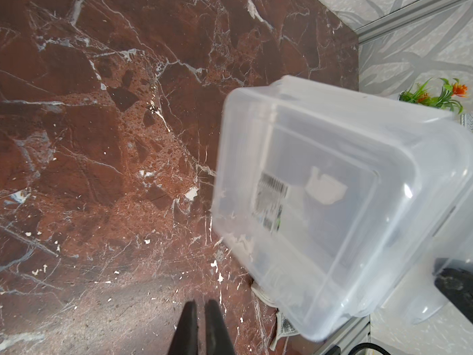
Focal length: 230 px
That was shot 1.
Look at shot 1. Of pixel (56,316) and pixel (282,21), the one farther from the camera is pixel (282,21).
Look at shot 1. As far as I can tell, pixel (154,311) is 249 mm from the camera.
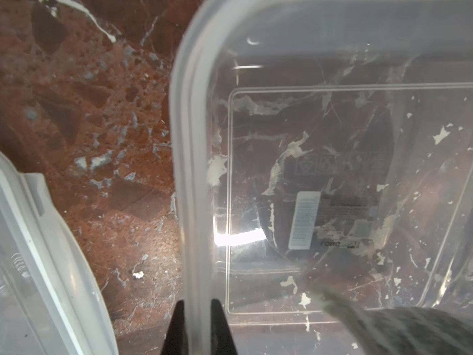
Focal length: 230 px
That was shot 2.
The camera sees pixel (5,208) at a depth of 99 mm.
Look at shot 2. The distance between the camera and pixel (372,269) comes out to 197 mm.
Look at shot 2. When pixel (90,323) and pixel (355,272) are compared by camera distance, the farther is pixel (355,272).
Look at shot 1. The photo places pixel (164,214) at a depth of 261 mm.
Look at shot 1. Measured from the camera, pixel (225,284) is 330 mm away.
